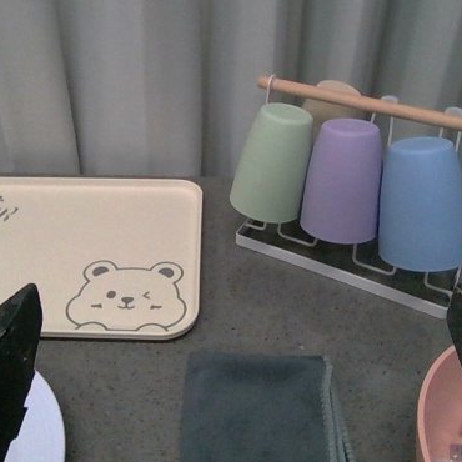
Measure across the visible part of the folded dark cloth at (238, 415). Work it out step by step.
True size ≈ 12.1 cm
Edges: (182, 415), (340, 415)
Size in the image = 340 − 182 = 158 px
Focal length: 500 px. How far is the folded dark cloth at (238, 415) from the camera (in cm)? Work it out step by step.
Distance = focal length × true size / size in the image = 500 × 12.1 / 158 = 38.3 cm
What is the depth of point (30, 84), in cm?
64.1
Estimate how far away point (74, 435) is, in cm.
37.8
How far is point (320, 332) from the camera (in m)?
0.466
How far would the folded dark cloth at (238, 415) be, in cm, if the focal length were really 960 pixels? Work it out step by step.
Distance = focal length × true size / size in the image = 960 × 12.1 / 158 = 73.5 cm
